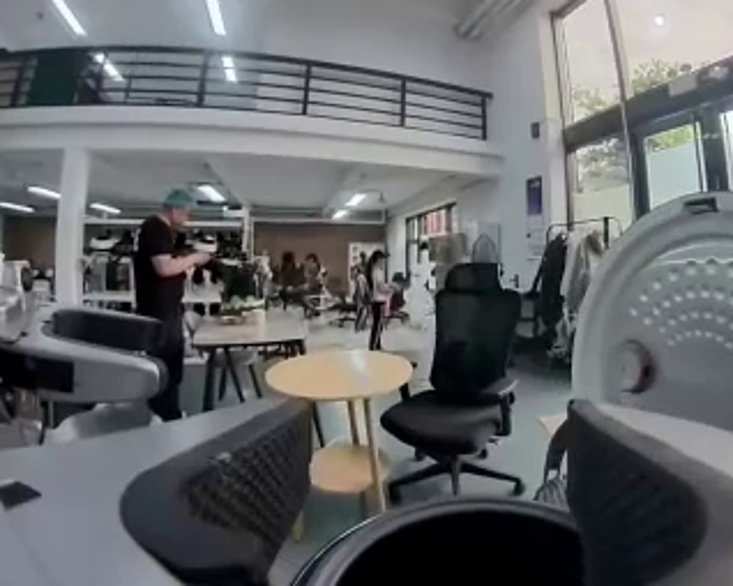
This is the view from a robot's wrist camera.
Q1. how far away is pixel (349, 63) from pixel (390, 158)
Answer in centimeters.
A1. The 3D distance between pixel (390, 158) and pixel (349, 63) comes to 177.9 cm.

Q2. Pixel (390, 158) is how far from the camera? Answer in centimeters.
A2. In camera coordinates, pixel (390, 158) has a depth of 485.8 cm.

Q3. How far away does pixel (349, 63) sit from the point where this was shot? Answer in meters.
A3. From the viewpoint of this photo, pixel (349, 63) is 4.867 m away.

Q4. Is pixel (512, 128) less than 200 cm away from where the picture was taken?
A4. No.

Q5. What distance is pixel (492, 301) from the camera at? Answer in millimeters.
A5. The distance between the lens and pixel (492, 301) is 2054 mm.

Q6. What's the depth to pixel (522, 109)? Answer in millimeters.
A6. In this image, the depth of pixel (522, 109) is roughly 4647 mm.

